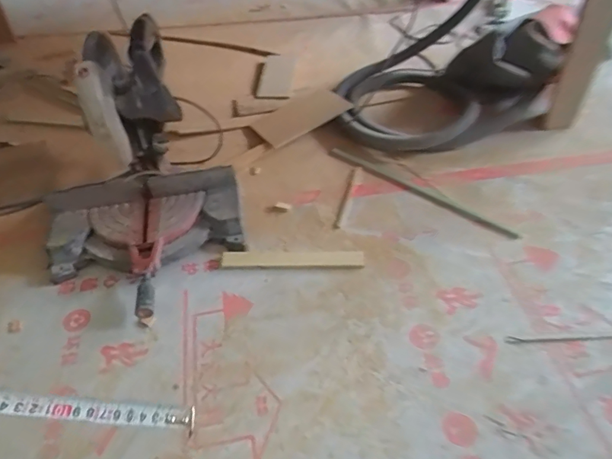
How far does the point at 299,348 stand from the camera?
852 millimetres

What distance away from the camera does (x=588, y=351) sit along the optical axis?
0.84m

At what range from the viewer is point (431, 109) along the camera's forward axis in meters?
1.46

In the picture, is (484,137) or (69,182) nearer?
(69,182)

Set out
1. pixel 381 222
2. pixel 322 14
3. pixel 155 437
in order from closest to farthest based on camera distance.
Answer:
pixel 155 437
pixel 381 222
pixel 322 14

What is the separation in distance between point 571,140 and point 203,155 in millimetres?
1086

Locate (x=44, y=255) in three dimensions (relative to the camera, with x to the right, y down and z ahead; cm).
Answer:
(-60.9, 6.1, 103.0)

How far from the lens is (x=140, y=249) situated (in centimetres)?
95.3

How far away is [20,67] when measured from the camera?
5.074 ft

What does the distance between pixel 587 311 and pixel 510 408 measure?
294mm

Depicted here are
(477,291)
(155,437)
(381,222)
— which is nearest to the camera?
(155,437)

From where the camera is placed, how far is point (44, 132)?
4.394 feet

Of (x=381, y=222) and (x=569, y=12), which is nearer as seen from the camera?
(x=381, y=222)

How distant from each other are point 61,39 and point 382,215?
4.753ft

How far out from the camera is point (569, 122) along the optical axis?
142.1cm

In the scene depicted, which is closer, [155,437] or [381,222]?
[155,437]

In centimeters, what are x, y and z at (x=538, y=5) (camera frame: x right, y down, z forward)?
(97.7, -94.0, 185.8)

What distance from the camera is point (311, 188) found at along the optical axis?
115.9 cm

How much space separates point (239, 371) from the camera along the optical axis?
0.83 metres

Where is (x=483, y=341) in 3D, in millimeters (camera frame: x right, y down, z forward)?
(345, 217, 859)

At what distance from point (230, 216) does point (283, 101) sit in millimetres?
567

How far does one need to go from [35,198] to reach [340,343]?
0.86 meters

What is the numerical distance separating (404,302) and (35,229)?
0.90 metres
